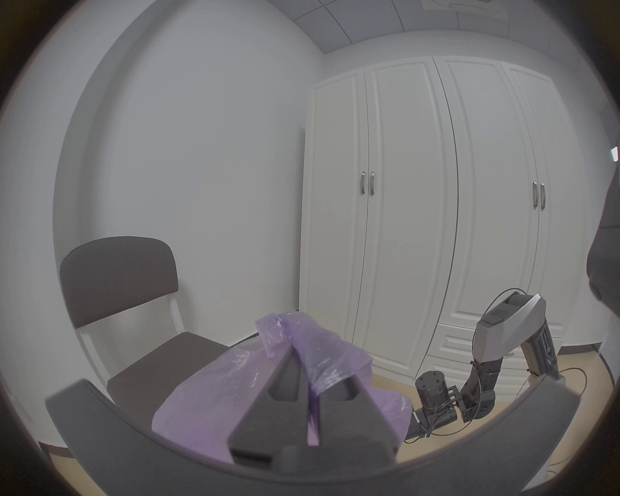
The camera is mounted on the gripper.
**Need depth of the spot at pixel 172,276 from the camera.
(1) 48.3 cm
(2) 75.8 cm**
(1)

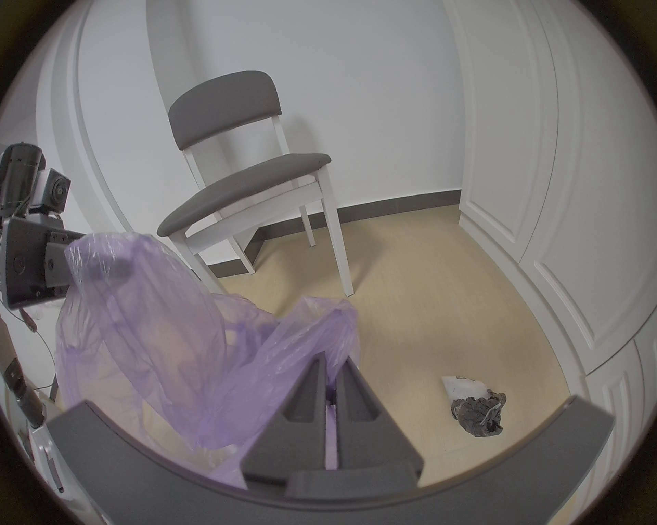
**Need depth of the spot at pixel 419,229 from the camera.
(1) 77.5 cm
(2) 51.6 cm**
(1)

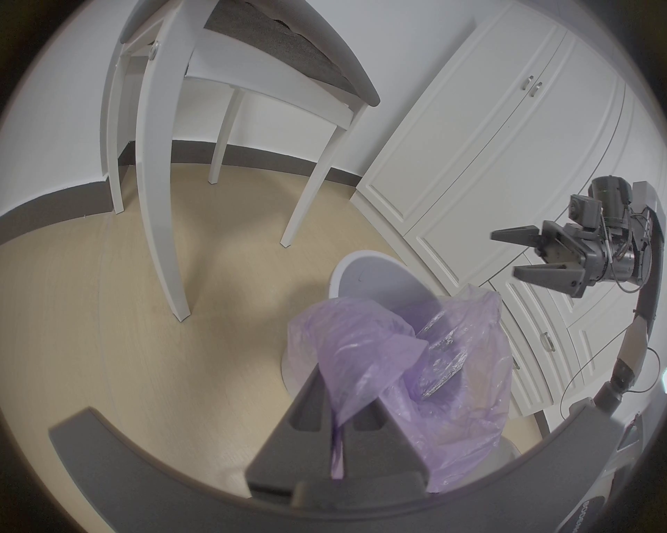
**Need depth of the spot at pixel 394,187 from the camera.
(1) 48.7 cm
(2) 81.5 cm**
(2)

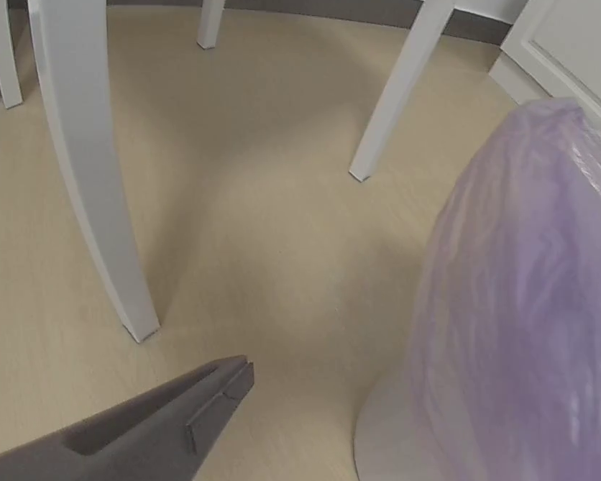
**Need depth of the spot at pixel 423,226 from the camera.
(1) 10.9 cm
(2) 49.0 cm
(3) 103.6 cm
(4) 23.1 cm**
(2)

